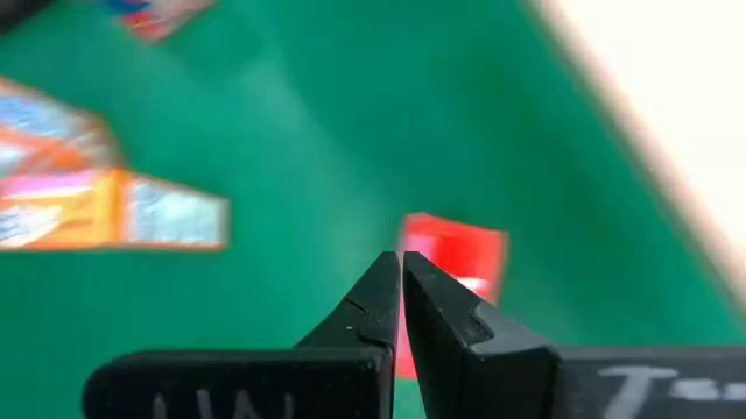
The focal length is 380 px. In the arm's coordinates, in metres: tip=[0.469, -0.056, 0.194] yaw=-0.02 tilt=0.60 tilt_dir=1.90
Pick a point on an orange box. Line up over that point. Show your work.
Orange box: pixel (89, 208)
Going straight down, the gripper lands at: (442, 281)
Error right in the image ≈ -0.182 m
Error up in the image ≈ 0.037 m
Image right, in the arm's axes = (cos(yaw), sin(yaw)) = (cos(-0.02), sin(-0.02)) = (1.000, -0.020)
Image up, in the arm's axes = (-sin(yaw), cos(yaw)) = (0.020, 1.000)
Move = error right * image right + error up * image up = -0.182 * (1.000, -0.020) + 0.037 * (0.020, 1.000) = (-0.181, 0.041) m
New position = tip + move = (0.469, -0.056) + (-0.181, 0.041) = (0.288, -0.015) m
Length of the move = sqrt((-0.181)^2 + 0.041^2) = 0.186 m
Lined up before moving (within 0.02 m)? 0.186 >= 0.02, so no
